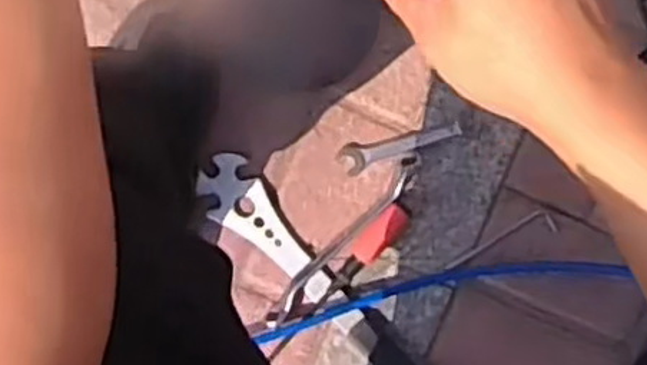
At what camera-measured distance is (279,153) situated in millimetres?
908

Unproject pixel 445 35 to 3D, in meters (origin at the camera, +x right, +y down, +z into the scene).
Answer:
(0.054, -0.064, 0.411)

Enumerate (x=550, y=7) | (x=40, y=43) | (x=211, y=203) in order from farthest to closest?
(x=211, y=203)
(x=550, y=7)
(x=40, y=43)

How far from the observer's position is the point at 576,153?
0.40m

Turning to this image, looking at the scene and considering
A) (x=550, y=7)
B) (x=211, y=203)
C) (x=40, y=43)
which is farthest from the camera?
(x=211, y=203)

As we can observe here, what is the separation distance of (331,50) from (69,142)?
1.856 ft

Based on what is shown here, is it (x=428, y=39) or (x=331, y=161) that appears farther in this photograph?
(x=331, y=161)

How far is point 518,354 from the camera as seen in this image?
93.3 cm

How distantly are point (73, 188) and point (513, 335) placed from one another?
0.67 m

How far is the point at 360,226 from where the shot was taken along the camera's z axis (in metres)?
0.91

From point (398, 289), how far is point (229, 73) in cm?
26.1

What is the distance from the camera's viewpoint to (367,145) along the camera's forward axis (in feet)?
3.00

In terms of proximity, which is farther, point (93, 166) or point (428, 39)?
point (428, 39)

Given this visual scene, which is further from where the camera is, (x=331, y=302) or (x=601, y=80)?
(x=331, y=302)

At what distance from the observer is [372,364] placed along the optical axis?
3.000 feet

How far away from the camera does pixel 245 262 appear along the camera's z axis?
0.90 metres

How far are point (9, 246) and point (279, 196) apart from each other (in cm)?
57.6

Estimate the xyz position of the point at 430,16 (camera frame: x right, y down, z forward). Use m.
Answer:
(0.048, -0.073, 0.417)

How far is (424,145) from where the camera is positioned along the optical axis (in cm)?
91.3

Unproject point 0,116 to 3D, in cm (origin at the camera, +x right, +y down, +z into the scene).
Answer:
(-10.7, -2.2, 32.6)

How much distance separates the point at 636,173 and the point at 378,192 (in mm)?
525

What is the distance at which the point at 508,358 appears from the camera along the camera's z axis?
3.060ft

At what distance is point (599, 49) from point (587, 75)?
0.45 inches
